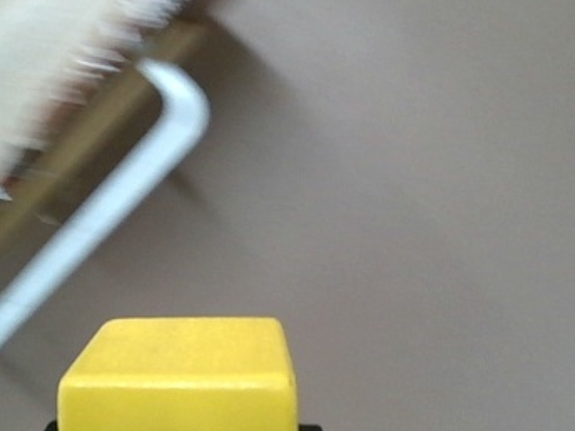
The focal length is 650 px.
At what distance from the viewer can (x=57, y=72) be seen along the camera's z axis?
0.30 metres

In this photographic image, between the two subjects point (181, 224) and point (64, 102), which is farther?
point (181, 224)

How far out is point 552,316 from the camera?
1.407 feet

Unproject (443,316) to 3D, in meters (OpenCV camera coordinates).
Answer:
(0.100, 0.065, 0.426)

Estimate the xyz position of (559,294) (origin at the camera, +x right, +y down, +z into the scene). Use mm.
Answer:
(173, 51, 429)

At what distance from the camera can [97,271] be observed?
0.42 meters

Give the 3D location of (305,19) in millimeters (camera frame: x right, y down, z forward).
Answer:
(11, -128, 426)

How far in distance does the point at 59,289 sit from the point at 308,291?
0.541ft

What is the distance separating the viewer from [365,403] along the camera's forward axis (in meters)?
0.42

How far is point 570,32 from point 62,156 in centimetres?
33.6

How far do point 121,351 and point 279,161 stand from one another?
0.940ft

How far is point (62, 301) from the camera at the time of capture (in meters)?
0.42

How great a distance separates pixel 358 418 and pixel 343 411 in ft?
0.04

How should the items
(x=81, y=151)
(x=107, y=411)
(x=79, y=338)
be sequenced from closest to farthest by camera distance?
(x=107, y=411) → (x=81, y=151) → (x=79, y=338)

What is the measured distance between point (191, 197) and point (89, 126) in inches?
6.43

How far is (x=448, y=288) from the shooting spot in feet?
1.40

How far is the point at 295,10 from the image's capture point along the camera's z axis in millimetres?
426

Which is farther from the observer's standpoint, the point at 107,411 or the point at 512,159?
the point at 512,159

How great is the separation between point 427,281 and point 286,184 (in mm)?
110

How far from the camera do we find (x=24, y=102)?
0.30 metres

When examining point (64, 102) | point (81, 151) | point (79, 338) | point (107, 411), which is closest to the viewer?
point (107, 411)

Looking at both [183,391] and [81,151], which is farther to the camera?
[81,151]

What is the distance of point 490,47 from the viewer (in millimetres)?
430
